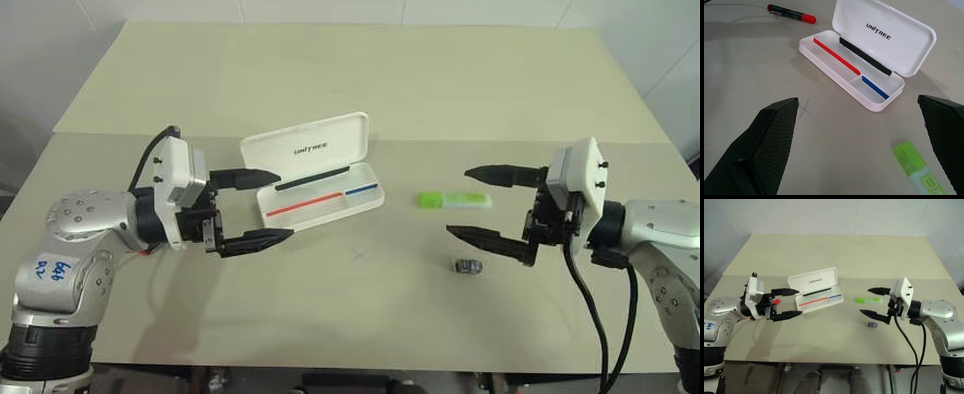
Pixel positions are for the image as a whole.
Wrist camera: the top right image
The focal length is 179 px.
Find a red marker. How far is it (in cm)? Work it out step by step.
Position in the image: (791, 14)
Edges: (767, 7), (816, 21)
Apparent span = √((816 − 767)² + (21 − 7)²) = 51 px
Physical span ≈ 11.5 cm
Depth = focal length × physical span ÷ apparent span = 179 × 11.5 ÷ 51 = 40.4 cm
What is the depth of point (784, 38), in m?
0.357
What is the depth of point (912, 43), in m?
0.254
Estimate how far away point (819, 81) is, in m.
0.276
